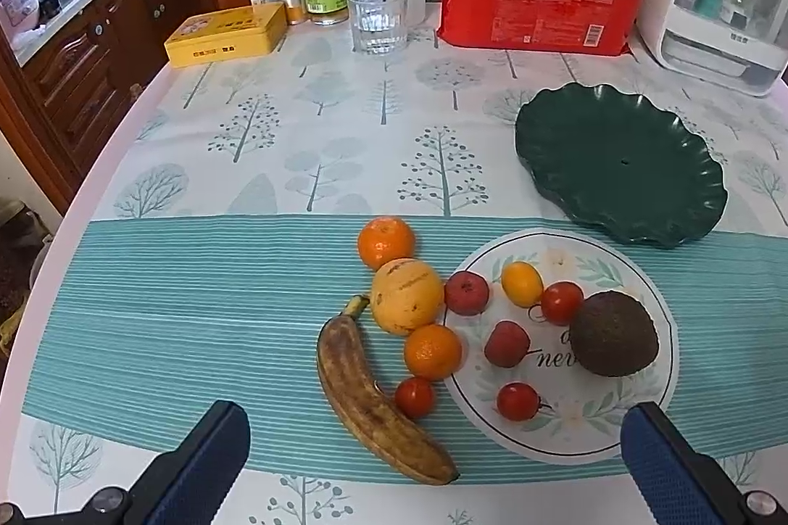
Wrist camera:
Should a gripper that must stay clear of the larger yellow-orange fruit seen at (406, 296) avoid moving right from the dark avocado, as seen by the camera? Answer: no
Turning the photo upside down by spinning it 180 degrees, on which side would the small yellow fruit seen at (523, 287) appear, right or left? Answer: left
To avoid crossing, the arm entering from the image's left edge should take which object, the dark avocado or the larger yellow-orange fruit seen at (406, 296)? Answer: the larger yellow-orange fruit
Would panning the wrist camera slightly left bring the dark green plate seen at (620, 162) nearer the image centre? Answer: no
